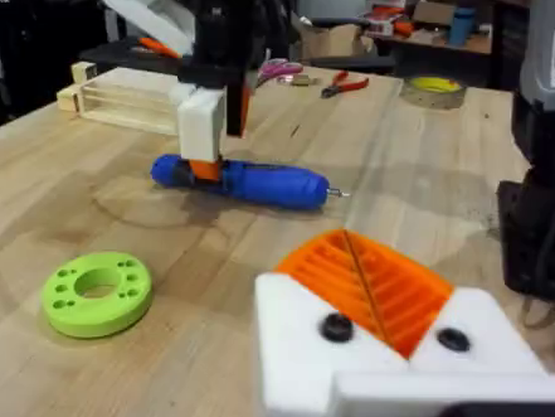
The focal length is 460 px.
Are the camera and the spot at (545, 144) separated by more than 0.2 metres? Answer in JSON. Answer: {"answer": true}
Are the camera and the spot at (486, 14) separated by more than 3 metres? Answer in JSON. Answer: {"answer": false}
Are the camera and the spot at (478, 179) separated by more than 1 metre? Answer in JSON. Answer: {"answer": false}
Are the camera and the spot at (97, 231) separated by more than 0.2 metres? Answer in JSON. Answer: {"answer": true}
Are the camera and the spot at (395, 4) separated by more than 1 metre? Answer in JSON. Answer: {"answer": true}
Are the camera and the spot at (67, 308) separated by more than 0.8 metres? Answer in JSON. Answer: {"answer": false}
